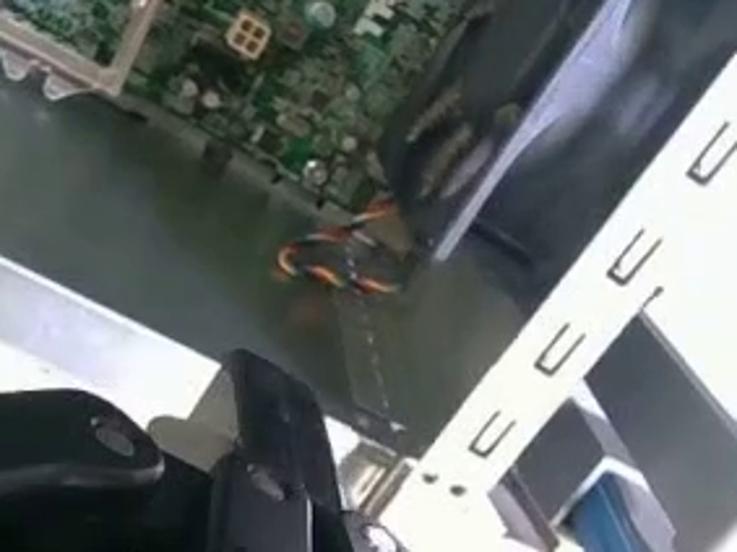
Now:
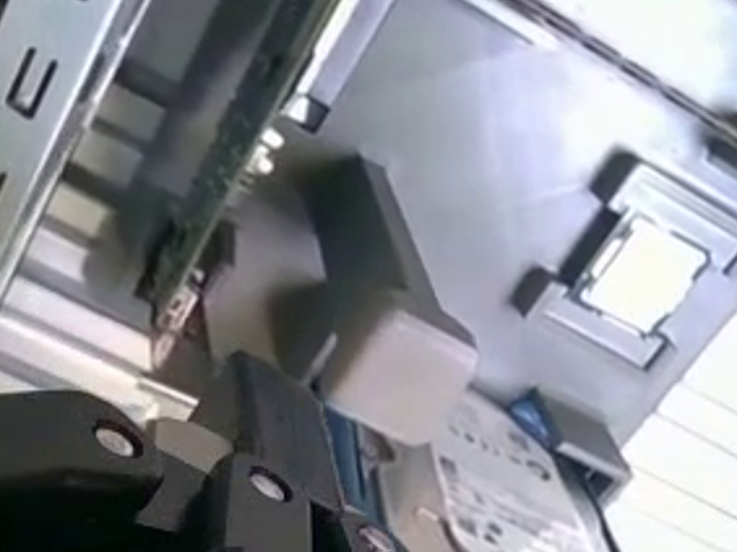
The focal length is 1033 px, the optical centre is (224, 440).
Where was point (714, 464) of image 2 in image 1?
out of view
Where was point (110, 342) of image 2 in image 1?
hidden
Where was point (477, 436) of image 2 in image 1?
out of view
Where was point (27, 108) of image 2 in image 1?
[552, 370]
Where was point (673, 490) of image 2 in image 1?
out of view
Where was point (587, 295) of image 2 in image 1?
out of view
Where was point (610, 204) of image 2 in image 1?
out of view
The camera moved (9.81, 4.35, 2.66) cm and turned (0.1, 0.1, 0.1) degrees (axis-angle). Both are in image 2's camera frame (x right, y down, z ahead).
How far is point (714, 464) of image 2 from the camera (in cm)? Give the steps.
In image 1: out of view, so can't triangulate
Estimated depth ~ 41.7 cm
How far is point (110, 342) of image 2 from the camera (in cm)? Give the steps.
In image 1: hidden, so can't triangulate
Estimated depth ~ 39.0 cm
